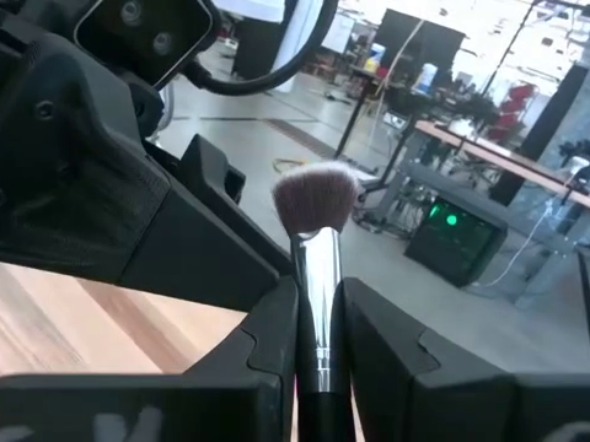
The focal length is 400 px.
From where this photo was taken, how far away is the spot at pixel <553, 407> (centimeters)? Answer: I'd say 3.7 centimeters.
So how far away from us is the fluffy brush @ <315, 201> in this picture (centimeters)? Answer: Close to 10.2 centimeters.
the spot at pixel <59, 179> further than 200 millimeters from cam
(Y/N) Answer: N
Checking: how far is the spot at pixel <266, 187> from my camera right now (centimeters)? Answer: I'd estimate 293.1 centimeters.
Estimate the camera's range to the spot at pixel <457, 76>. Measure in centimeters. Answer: Its depth is about 313.4 centimeters.
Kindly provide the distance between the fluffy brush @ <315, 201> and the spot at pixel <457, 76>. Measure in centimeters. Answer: Best guess: 346.6 centimeters.
